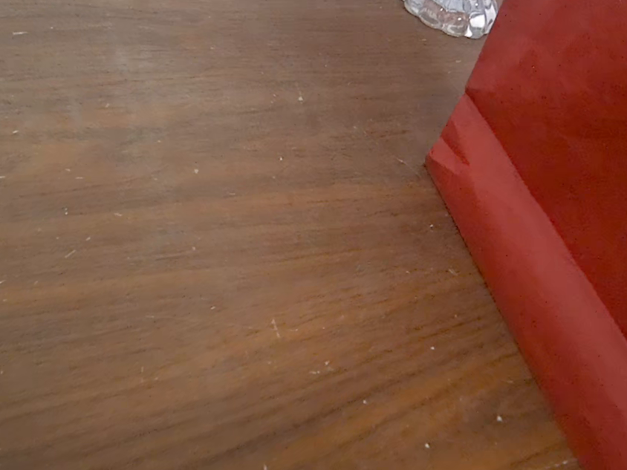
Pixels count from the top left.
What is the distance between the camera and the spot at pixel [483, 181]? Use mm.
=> Its depth is about 238 millimeters.
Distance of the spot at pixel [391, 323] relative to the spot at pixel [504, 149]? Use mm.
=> The distance is about 93 millimeters.
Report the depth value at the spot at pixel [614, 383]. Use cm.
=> 18 centimeters.
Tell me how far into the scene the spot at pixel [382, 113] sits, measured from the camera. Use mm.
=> About 316 millimeters from the camera.
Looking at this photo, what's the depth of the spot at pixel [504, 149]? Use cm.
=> Roughly 23 centimeters from the viewpoint.
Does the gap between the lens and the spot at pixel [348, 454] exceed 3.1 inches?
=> Yep.
